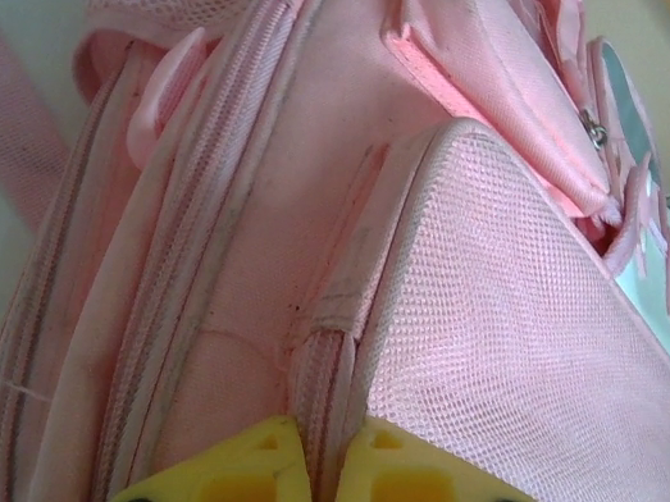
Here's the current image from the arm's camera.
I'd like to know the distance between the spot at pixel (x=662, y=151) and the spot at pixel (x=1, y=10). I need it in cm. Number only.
66.8
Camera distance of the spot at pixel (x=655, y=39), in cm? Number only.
44.0
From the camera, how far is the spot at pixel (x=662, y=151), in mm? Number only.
612
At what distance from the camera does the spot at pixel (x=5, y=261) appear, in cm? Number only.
15.2
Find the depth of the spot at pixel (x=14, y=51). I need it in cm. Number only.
16.4
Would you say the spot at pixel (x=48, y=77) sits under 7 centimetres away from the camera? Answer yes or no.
no
